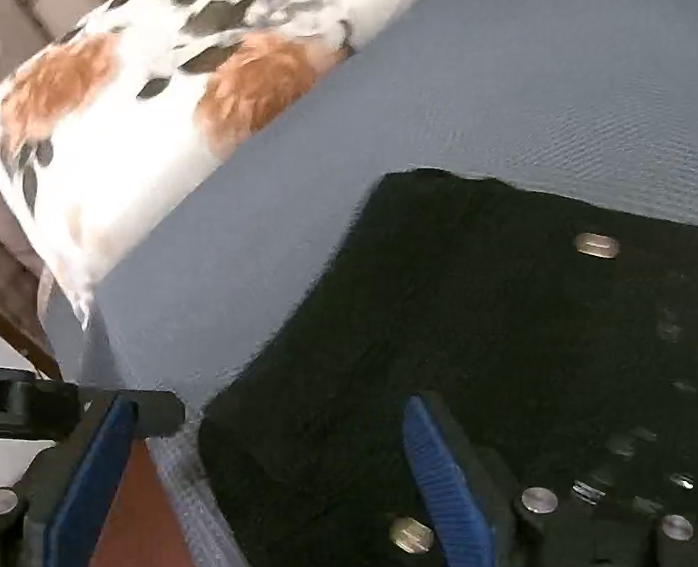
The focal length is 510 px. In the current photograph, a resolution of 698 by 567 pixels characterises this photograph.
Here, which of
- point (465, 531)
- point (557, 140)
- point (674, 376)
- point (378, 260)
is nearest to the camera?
point (465, 531)

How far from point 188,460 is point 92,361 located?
0.240m

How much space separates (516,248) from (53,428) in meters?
0.186

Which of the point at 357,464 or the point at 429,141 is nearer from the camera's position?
the point at 357,464

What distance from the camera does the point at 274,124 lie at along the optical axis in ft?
1.610

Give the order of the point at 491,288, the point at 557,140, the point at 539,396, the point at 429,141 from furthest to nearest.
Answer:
the point at 429,141 → the point at 557,140 → the point at 491,288 → the point at 539,396

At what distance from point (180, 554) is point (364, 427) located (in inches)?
35.72

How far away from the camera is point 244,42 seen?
524 millimetres

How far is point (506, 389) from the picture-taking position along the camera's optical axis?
16.2 centimetres

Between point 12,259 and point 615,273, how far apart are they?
0.933 meters

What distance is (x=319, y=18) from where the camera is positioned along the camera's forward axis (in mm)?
526

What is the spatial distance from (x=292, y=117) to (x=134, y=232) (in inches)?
7.68

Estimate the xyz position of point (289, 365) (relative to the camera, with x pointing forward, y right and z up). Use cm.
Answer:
(20.3, -2.3, -3.3)

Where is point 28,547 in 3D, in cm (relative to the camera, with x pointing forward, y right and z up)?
(6.0, -4.7, -4.2)

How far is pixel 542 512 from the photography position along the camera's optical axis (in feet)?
0.249

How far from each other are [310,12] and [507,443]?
0.529 m

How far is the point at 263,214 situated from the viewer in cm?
37.6

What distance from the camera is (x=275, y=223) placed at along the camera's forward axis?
0.355 meters

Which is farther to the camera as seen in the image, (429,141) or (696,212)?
(429,141)

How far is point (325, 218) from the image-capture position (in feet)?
1.076

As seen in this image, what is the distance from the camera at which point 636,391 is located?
0.455 ft

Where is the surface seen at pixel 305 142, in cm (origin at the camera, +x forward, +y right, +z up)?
(42.6, -3.5, 12.0)

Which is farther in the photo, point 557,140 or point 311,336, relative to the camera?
point 557,140
